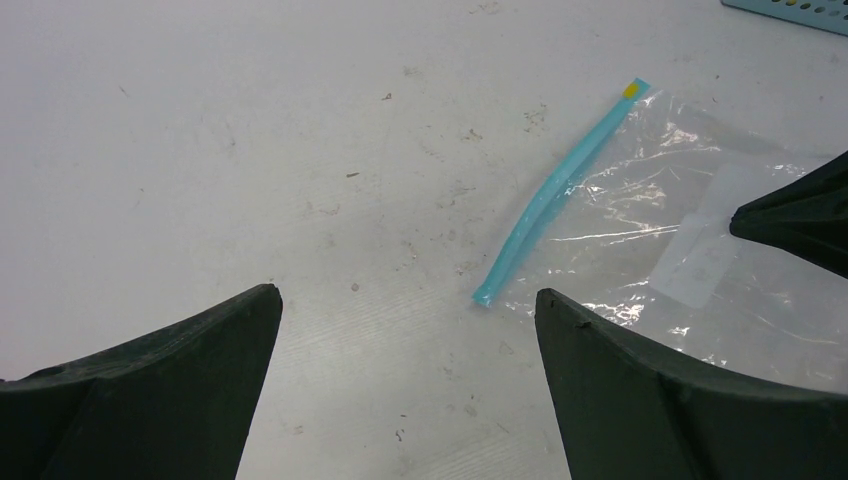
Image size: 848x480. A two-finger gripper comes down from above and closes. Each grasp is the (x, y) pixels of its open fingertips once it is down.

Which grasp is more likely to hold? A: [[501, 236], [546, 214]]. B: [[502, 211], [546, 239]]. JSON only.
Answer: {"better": "B", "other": "slips"}

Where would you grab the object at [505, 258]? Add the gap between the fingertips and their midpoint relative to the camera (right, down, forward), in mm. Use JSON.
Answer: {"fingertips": [[516, 199], [555, 218]], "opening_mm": 41, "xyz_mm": [107, -34, 407]}

